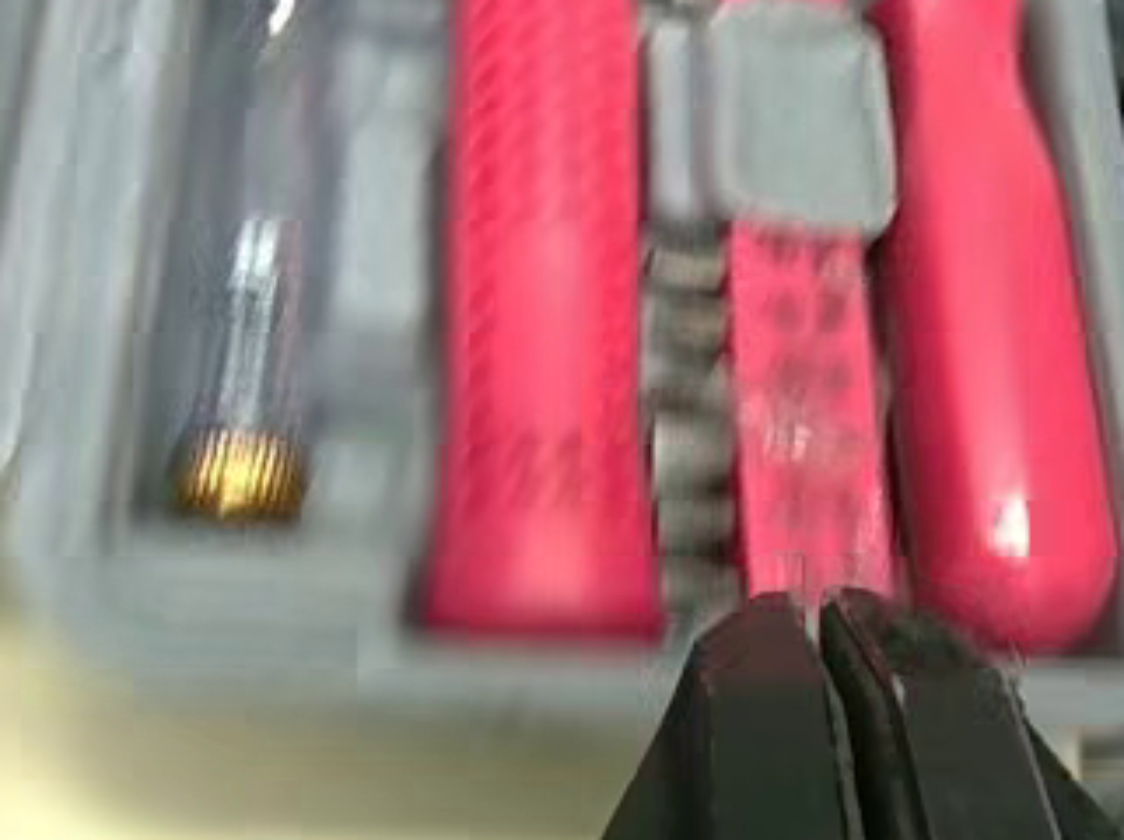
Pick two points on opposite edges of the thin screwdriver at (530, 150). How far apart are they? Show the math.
Actual size: about 2.1 cm
Edges: (449, 150), (639, 150)
Size in pixels = 639 - 449 = 190 px
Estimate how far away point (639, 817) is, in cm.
7.3
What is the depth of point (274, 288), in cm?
14.2
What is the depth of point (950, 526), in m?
0.15
